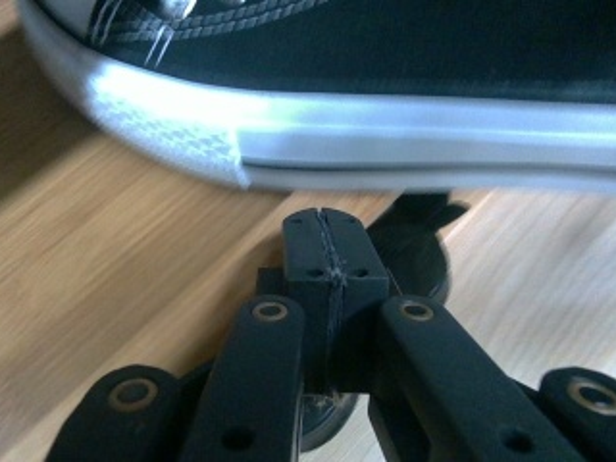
Is the spot at (168, 401) further back in the scene than the spot at (360, 318)? Return a boolean.
Answer: false
Camera distance of the spot at (258, 314)?
Answer: about 0.071 m
which of the spot at (339, 335) and the spot at (58, 185) does the camera see from farther away
Answer: the spot at (58, 185)
How far is the spot at (222, 187) from me, looking through this camera?
Answer: about 0.129 m
How far away does the spot at (76, 243) sit from the point where this was shot?
Answer: about 0.123 m
Could you work out the distance between the spot at (258, 314) and the spot at (339, 335)?
Answer: about 0.018 m
How far do you reckon the spot at (360, 318) is from the spot at (58, 185)?
Answer: about 0.111 m
